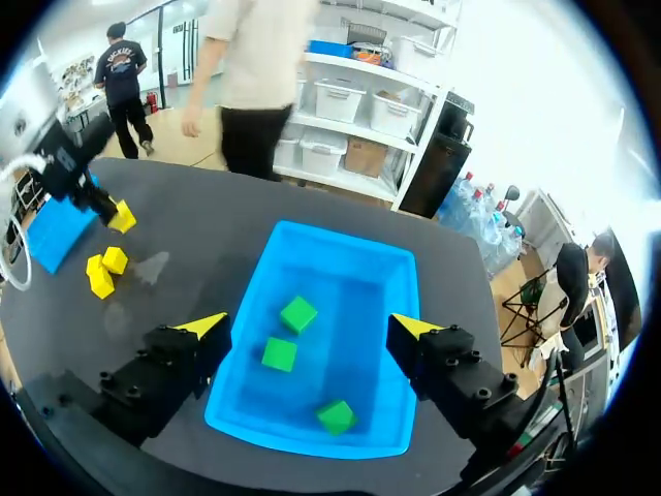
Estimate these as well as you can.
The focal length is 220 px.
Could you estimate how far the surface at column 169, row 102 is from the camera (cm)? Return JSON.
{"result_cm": 258.8}

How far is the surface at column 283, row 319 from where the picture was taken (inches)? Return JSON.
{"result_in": 9.0}

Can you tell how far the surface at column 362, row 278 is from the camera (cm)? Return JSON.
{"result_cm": 28.7}

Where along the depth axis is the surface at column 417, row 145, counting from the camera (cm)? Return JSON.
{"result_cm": 113.3}

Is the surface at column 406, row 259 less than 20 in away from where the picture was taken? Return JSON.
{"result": true}

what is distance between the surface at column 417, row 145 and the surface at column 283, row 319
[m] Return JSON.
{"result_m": 1.296}

